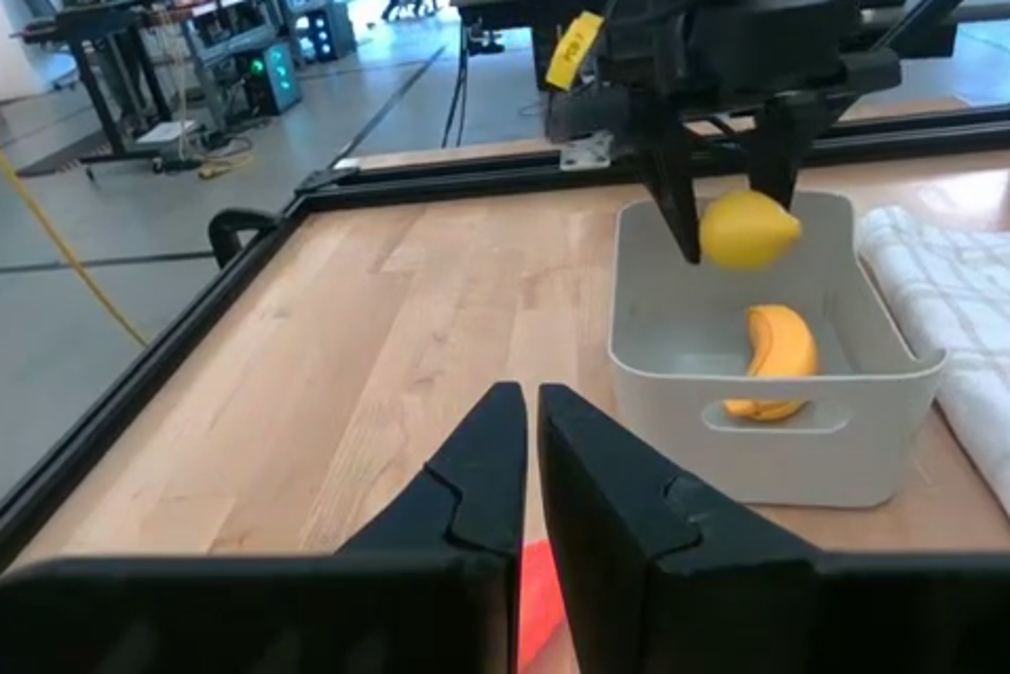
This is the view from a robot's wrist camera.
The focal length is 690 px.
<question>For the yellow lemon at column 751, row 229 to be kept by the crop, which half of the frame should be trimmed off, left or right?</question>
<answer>left</answer>
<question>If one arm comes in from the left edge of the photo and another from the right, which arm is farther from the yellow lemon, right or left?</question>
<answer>left</answer>
